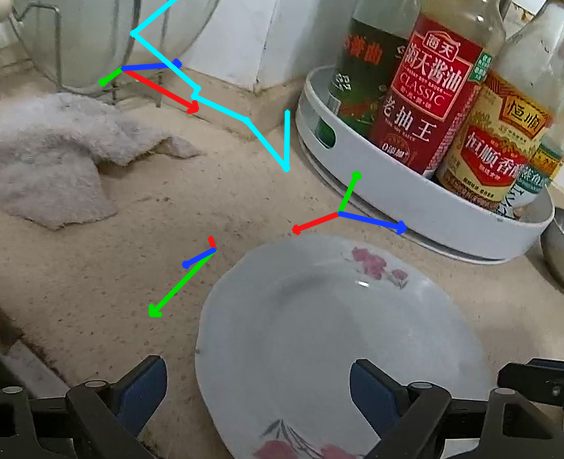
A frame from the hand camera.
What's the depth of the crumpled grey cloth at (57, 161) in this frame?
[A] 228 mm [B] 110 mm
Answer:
A
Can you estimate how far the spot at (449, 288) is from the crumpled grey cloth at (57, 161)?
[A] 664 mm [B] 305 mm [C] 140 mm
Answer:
B
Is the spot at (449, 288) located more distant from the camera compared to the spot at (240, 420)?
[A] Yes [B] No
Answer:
A
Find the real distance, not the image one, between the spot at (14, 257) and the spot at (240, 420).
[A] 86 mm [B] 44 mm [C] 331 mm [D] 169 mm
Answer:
D
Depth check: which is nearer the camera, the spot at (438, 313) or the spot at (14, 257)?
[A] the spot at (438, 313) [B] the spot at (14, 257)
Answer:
B
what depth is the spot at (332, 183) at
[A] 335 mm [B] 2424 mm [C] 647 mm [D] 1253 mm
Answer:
A
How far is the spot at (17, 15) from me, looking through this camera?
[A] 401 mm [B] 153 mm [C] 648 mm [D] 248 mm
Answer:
D
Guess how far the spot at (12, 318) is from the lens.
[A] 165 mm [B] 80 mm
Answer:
A
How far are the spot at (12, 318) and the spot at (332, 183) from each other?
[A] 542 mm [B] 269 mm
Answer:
B
